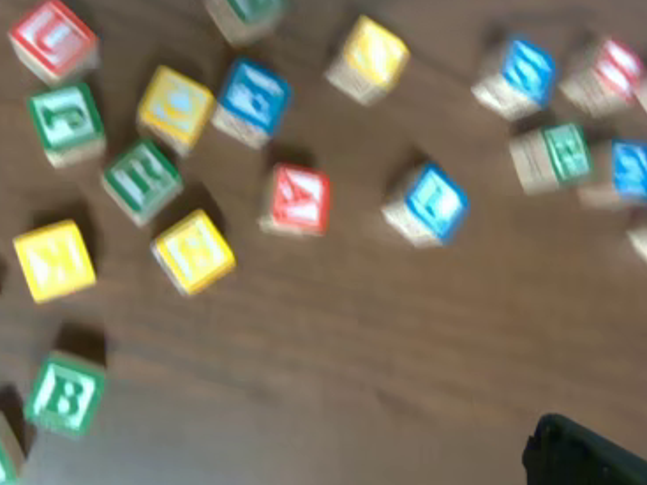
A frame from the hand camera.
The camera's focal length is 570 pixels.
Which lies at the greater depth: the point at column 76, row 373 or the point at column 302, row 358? The point at column 302, row 358 is farther.
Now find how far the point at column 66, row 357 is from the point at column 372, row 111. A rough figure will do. Roughly 226 mm.
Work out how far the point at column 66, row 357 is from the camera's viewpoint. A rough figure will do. Depth: 262 mm.
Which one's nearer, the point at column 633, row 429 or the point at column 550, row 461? The point at column 550, row 461, it seems.
